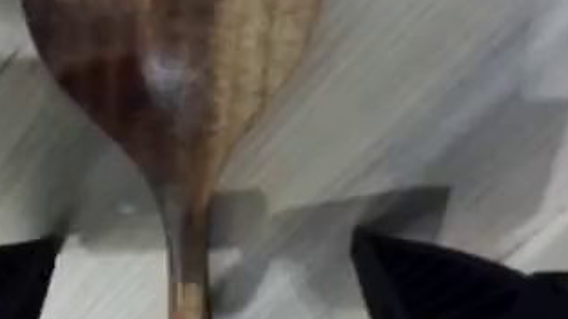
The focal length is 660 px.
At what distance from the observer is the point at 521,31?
0.604ft

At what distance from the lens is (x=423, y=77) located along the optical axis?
0.613ft

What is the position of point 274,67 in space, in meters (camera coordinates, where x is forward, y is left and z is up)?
(0.167, 0.003, 0.023)

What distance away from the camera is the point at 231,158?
192mm

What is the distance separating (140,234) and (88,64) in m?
0.063

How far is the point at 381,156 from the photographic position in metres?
0.198

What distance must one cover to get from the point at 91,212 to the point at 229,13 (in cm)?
7.7

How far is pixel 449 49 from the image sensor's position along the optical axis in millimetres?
184

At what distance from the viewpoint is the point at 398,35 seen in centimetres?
18.0

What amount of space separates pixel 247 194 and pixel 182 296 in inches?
1.49

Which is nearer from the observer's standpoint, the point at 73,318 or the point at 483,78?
the point at 483,78

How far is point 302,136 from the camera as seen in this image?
19.1 centimetres

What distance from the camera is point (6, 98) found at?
0.174 metres

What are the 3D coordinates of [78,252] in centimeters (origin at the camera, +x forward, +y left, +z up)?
(20.2, 6.5, -2.9)

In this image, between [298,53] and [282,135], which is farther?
[282,135]
